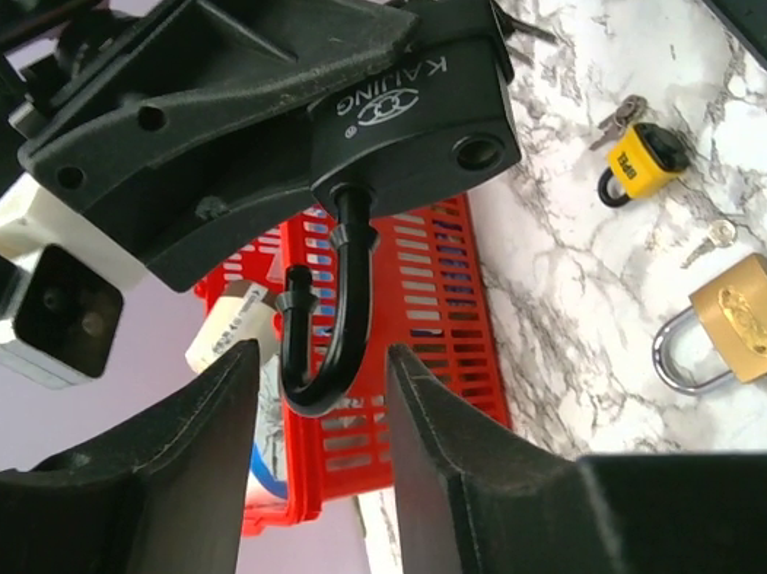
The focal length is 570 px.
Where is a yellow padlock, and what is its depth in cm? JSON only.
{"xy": [649, 156], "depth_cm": 40.2}
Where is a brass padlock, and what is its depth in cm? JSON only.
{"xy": [748, 309], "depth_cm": 34.8}
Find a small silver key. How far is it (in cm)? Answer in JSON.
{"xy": [613, 127], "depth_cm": 46.3}
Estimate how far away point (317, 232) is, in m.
0.51
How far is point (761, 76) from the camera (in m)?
0.36
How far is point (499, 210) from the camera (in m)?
0.59
